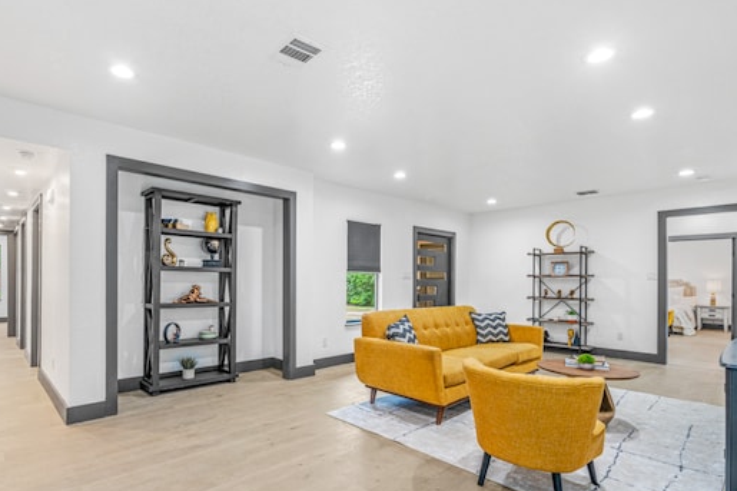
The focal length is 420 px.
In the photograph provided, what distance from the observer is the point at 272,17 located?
2282 mm

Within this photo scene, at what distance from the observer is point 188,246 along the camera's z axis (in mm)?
4945

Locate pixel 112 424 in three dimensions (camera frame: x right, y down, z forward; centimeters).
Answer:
(-220, 153, 339)

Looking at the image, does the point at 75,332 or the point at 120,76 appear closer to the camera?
the point at 120,76

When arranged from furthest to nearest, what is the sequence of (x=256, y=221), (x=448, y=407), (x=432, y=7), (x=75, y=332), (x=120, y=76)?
1. (x=256, y=221)
2. (x=448, y=407)
3. (x=75, y=332)
4. (x=120, y=76)
5. (x=432, y=7)

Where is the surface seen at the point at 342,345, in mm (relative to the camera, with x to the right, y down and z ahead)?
(-400, 1501, 6223)

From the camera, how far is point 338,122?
3.86 meters

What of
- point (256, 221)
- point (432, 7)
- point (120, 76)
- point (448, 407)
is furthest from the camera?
point (256, 221)

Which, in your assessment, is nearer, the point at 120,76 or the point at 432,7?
the point at 432,7

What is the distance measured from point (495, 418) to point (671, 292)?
10429 mm

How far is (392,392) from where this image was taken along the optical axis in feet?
12.9

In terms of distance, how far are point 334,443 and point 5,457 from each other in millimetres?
2346

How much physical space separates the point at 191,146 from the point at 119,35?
2.01 m

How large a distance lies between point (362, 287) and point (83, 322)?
407 cm

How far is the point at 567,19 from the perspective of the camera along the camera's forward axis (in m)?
2.38

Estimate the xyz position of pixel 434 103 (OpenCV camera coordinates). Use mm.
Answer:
(511, -1123, 3479)

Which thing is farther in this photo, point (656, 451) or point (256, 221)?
point (256, 221)

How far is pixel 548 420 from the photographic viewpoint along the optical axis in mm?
2242

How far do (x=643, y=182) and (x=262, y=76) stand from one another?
5744mm

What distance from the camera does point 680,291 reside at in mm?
10654

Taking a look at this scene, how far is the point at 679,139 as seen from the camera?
176 inches

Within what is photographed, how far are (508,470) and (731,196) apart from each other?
5718 mm

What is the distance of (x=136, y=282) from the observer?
4494 mm
